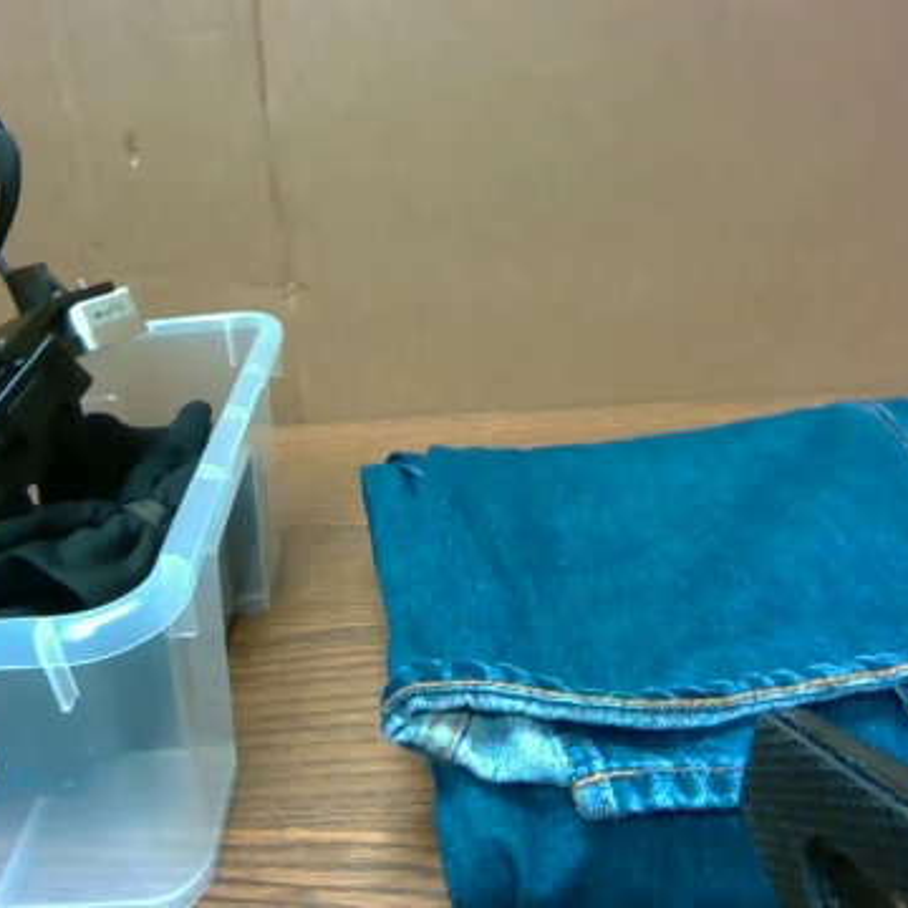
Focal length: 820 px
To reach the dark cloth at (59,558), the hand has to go left.
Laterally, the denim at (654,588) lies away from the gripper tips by 12 centimeters to the right.
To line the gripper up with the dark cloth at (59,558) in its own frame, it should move 12 centimeters to the left and 10 centimeters down.
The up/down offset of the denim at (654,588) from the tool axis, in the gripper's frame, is 12 centimeters down.
